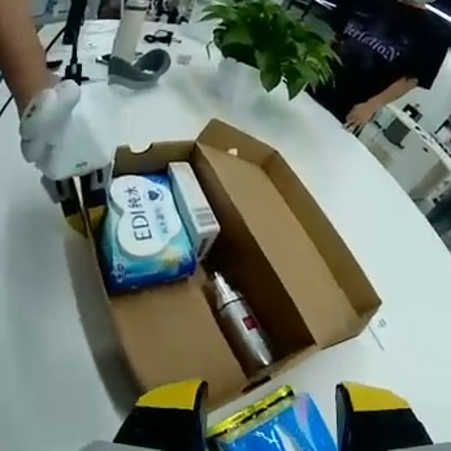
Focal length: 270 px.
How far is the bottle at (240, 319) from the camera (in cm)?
30.4
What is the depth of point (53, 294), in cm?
22.9
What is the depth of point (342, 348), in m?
0.37
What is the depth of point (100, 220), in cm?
27.1
